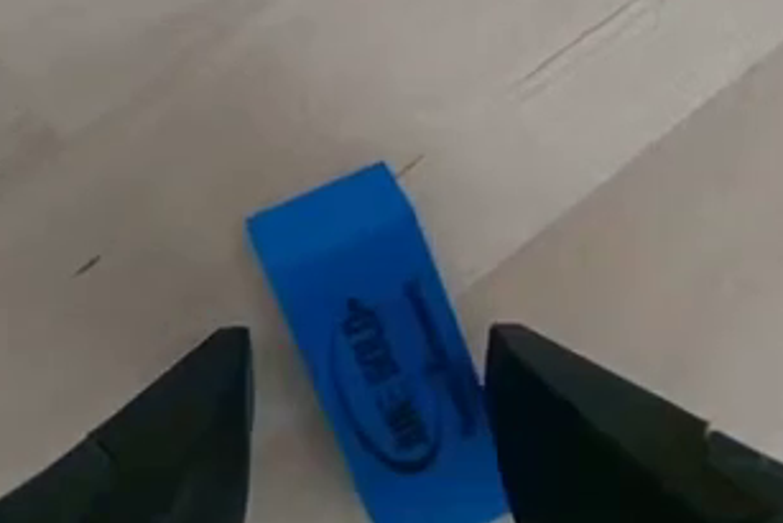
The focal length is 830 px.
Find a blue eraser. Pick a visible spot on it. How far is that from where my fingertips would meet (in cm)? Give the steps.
Where the fingertips would meet: pixel (372, 375), depth: about 10.9 cm
Blue eraser: pixel (381, 391), depth: about 10.4 cm
Ahead = object depth - fingertip depth = 10.4 - 10.9 = -0.5 cm
Right of the fingertips: about 0.1 cm
Down from the fingertips: about 0.1 cm
Total distance = sqrt(ahead^2 + right^2 + down^2) = sqrt((-0.5)^2 + 0.1^2 + 0.1^2) = 0.5 cm
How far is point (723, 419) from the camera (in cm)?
11.9
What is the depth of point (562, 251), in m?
0.11
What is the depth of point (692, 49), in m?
0.11
